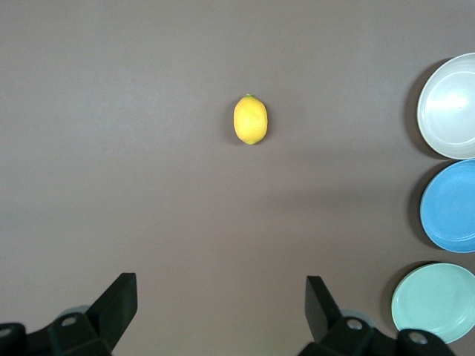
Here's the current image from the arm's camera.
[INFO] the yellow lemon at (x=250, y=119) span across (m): 0.06
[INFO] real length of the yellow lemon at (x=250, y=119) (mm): 91
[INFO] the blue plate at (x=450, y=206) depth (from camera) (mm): 593
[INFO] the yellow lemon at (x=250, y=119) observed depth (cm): 51
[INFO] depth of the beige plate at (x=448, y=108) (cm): 56
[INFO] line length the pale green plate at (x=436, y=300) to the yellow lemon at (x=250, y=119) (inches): 23
